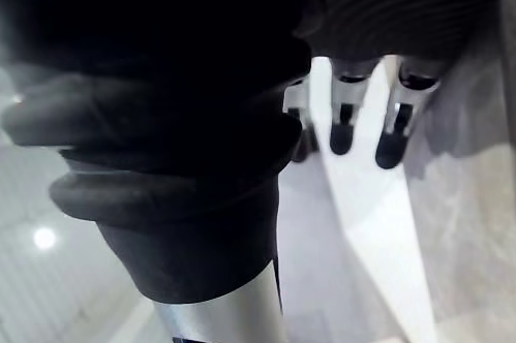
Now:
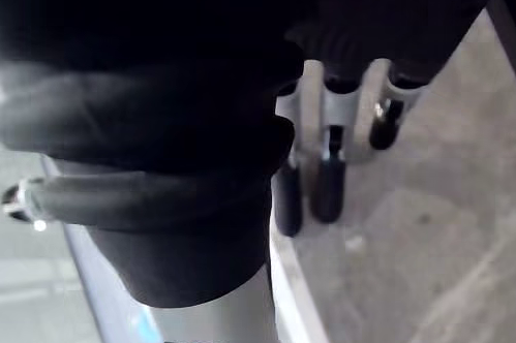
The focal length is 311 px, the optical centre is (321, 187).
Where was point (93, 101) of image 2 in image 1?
on the gripper
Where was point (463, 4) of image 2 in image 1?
on the gripper
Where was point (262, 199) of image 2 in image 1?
on the gripper
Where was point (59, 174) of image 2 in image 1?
on the gripper
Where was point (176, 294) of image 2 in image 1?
on the gripper
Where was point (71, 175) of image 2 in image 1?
on the gripper
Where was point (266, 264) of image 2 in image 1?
on the gripper
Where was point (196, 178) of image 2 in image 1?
on the gripper
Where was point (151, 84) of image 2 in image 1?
on the gripper
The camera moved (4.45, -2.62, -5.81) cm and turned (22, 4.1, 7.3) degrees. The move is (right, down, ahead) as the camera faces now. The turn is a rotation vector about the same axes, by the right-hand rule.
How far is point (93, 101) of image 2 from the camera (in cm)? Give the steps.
Same point in image 1: it moves with the camera, so can't triangulate
Estimated depth ≈ 4.6 cm
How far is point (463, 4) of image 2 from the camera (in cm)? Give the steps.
Same point in image 1: it moves with the camera, so can't triangulate
Estimated depth ≈ 7.8 cm
